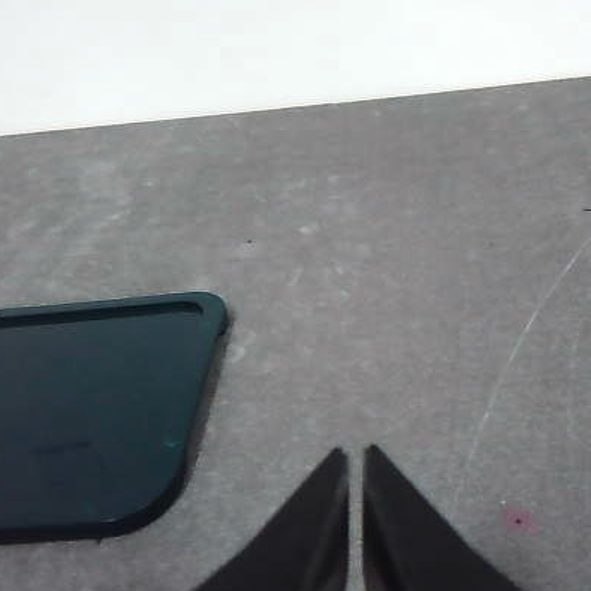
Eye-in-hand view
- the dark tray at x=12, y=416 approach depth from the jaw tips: 17.7 centimeters
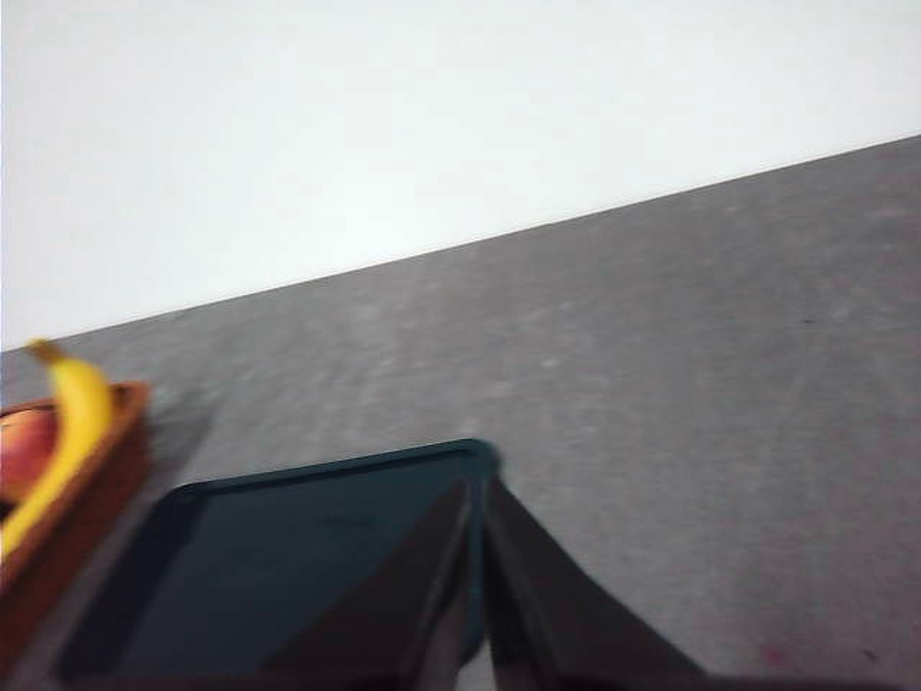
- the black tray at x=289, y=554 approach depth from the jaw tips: 23.1 centimeters
